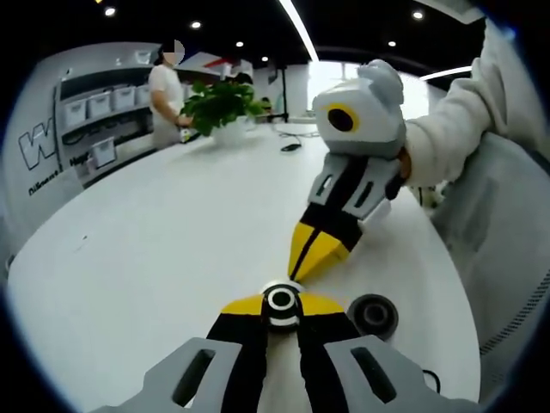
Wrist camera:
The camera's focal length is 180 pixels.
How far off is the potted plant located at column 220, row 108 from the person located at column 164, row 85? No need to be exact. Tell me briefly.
Close to 0.81 m.
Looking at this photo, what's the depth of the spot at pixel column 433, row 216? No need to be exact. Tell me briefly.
Looks like 0.23 m.
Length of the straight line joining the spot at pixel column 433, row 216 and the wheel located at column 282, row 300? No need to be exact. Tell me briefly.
Close to 0.29 m.
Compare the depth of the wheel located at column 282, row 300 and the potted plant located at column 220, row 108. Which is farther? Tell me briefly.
Probably the potted plant.
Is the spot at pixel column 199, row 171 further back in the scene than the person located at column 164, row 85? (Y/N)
N
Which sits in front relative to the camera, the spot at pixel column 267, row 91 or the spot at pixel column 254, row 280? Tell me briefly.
Looks like the spot at pixel column 254, row 280.
